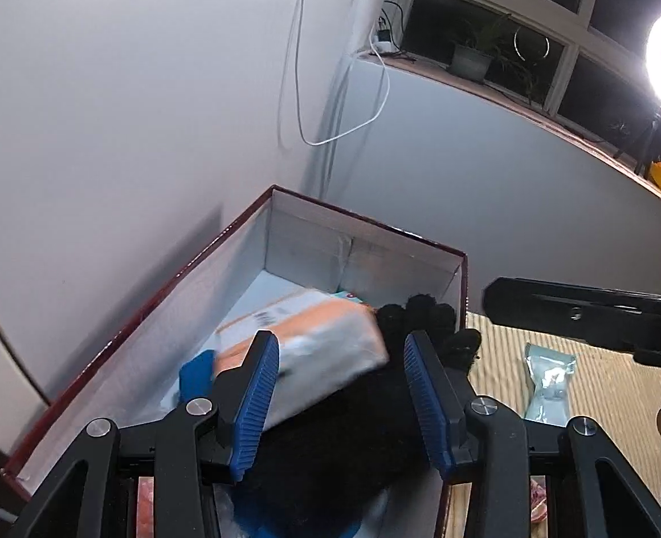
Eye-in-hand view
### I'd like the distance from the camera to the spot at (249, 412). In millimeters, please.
80 millimeters.

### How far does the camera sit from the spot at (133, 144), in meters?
0.151 meters.

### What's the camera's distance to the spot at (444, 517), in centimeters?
11.7 centimeters.

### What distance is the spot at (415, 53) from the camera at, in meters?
1.061 meters.

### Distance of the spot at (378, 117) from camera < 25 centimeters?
No.

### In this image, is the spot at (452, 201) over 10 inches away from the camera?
Yes.

